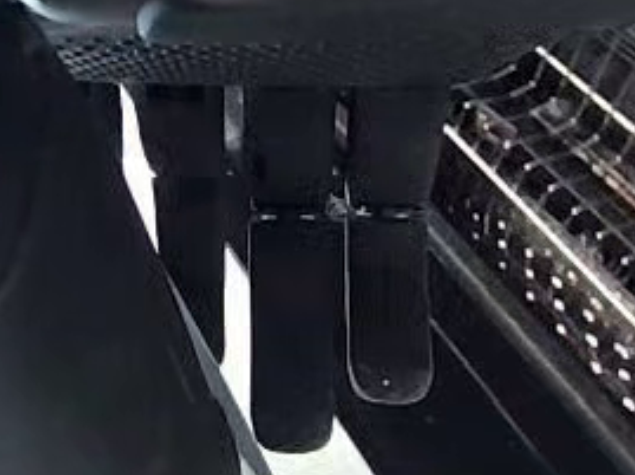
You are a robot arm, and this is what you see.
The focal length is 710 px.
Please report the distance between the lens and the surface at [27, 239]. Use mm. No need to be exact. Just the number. 58
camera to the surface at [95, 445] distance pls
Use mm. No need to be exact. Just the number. 65
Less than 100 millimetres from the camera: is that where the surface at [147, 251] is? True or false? true
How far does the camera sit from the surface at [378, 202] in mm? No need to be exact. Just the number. 148
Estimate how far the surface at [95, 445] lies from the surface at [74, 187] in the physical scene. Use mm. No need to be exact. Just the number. 24
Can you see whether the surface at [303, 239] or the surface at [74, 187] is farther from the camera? surface at [303, 239]
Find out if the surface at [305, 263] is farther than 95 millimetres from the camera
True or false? true
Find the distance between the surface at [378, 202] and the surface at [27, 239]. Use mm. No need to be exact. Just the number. 97
